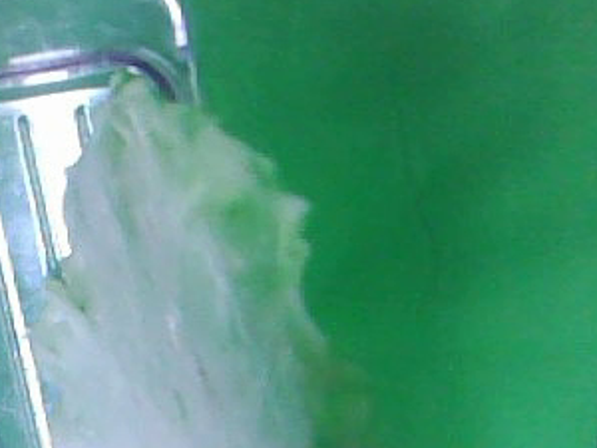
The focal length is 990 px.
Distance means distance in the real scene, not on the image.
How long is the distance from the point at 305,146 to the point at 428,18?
0.030 metres

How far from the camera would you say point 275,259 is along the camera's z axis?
107mm

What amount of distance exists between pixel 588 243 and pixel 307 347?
0.294 ft

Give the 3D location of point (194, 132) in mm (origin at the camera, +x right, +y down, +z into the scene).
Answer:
(-12, -11, 115)

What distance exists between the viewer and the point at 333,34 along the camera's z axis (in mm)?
173

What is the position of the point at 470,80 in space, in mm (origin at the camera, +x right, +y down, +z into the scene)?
(29, -24, 174)

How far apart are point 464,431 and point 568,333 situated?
2.6cm

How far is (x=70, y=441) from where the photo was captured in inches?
7.58

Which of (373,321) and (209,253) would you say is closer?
(209,253)

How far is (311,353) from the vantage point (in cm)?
10.5

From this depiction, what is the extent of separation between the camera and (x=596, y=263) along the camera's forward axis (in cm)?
18.0

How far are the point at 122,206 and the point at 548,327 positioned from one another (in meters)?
0.085

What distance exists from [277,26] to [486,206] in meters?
0.048

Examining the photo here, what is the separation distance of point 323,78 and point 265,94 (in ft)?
0.034

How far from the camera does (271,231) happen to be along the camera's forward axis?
107mm

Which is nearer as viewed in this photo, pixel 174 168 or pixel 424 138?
pixel 174 168

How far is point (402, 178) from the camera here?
0.586 ft

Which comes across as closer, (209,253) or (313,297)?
(209,253)

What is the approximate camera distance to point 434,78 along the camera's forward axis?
6.86 inches

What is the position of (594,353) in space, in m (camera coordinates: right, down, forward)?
(0.053, 0.023, 0.184)

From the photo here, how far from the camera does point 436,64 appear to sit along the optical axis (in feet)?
0.570
